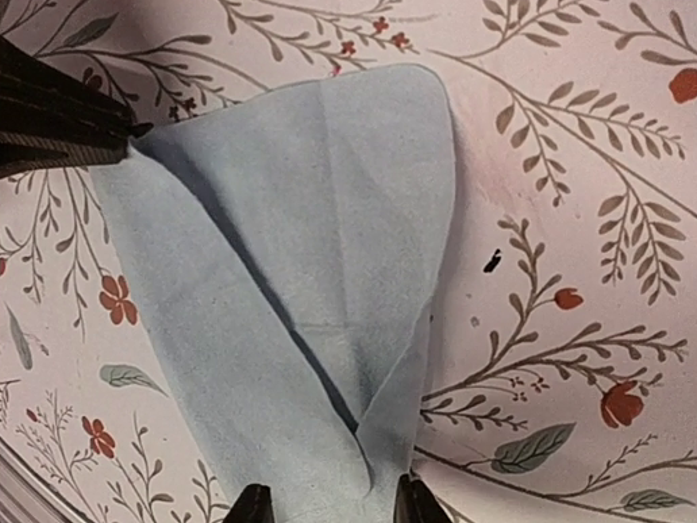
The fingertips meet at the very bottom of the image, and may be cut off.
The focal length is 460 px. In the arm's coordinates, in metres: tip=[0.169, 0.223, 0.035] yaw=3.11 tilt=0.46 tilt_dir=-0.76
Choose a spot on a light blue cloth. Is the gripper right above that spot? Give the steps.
Light blue cloth: at (278, 222)
Going straight down, the gripper lands at: (367, 446)
Error right in the picture ≈ -0.023 m
Error up in the picture ≈ 0.059 m
Picture right, in the arm's axes = (cos(yaw), sin(yaw)) = (cos(3.11), sin(3.11)) = (-1.000, 0.032)
Picture up, in the arm's axes = (-sin(yaw), cos(yaw)) = (-0.032, -1.000)
Move = error right * picture right + error up * picture up = -0.023 * (-1.000, 0.032) + 0.059 * (-0.032, -1.000) = (0.021, -0.060) m
Target = tip + move = (0.169, 0.223) + (0.021, -0.060) = (0.190, 0.163) m
Length of the move = sqrt(0.021^2 + (-0.060)^2) = 0.064 m
Lined up (within 0.02 m)? 0.064 >= 0.02, so no
